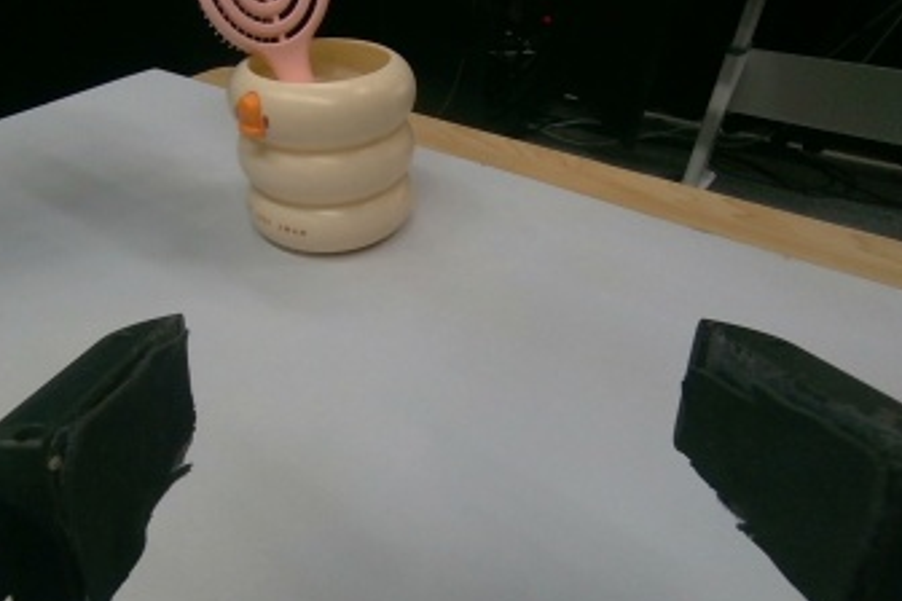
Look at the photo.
- Would a 200 mm gap between the fingers be wide enough for the cup near (x=326, y=143)?
- yes
- Which way in the image, up or down, should the robot move the cup near (x=326, y=143) to put it at the hairbrush near (x=248, y=22)?
- up
- which direction does the hairbrush near (x=248, y=22) have to move sideways to be centered in the pic?
- right
